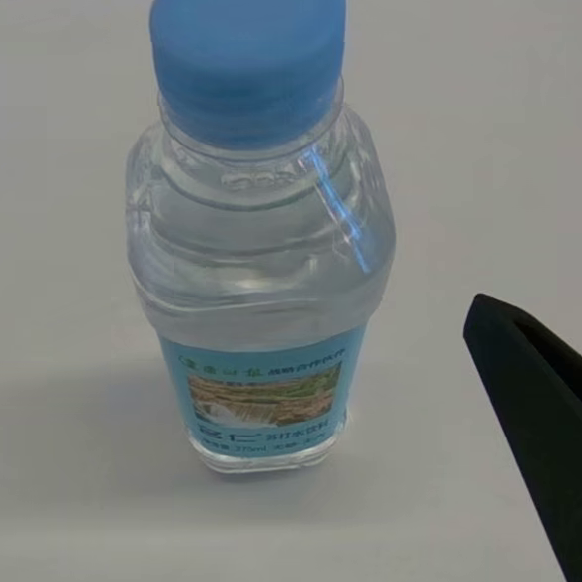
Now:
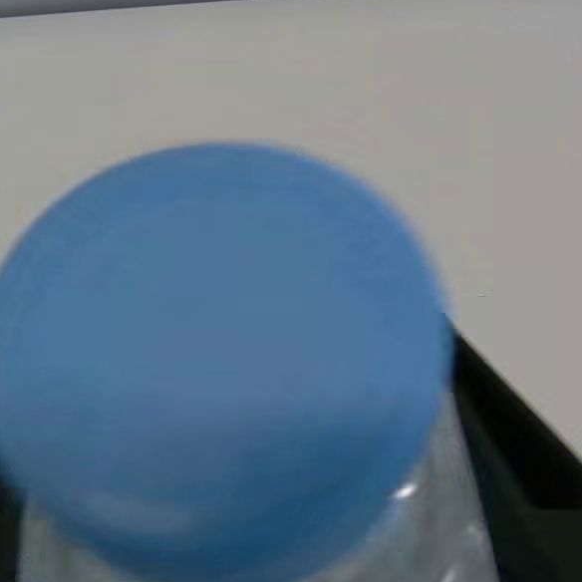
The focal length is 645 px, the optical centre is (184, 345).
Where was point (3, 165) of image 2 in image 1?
[20, 92]
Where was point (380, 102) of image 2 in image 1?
hidden
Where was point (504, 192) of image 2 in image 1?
[434, 85]
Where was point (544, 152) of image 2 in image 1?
[463, 54]
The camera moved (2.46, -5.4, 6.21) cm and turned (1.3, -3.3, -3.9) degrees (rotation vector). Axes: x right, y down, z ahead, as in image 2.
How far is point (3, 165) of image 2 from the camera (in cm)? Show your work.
Match in image 1: (20, 92)
Lens distortion: small
Without the rotation = (20, 92) rotated by (-1.3, 3.3, 3.9) degrees = (77, 103)
Disparity in x = 77 - 3 = 74 px
Pixels from centre = 77 - 184 = -107 px
Depth = (focal length × move right - pixels from centre × move ahead) / disparity = (645 × 2.46 - (-107) × 6.21) / 74 = (1586.7 - (-664.47)) / 74 = 2251.17 / 74 = 30.4 cm
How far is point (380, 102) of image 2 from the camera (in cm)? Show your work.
Match in image 1: hidden, so can't triangulate
Depth by eye ≈ 29.5 cm
